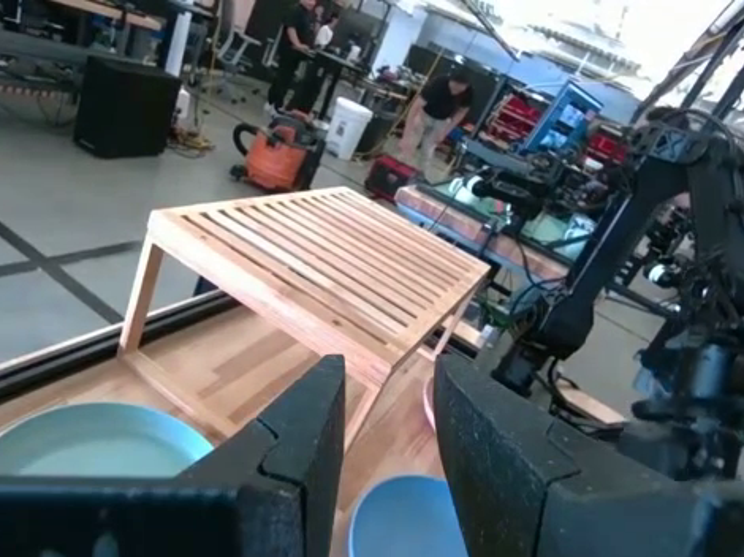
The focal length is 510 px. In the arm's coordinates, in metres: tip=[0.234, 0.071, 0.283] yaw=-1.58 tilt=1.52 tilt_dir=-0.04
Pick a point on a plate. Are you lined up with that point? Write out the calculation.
Plate: pixel (86, 440)
Where the gripper would land, going straight down: below the image
Gap right in the image ~ -0.129 m
Gap up in the image ~ 0.244 m
Image right, in the arm's axes = (cos(yaw), sin(yaw)) = (cos(-1.58), sin(-1.58)) = (-0.009, -1.000)
Image up, in the arm's axes = (-sin(yaw), cos(yaw)) = (1.000, -0.009)
Move = gap right * image right + gap up * image up = -0.129 * (-0.009, -1.000) + 0.244 * (1.000, -0.009) = (0.245, 0.127) m
Target = tip + move = (0.234, 0.071) + (0.245, 0.127) = (0.479, 0.198) m
Distance to move = sqrt(0.245**2 + 0.127**2) = 0.276 m
Lined up (within 0.02 m)? 0.276 >= 0.02, so no
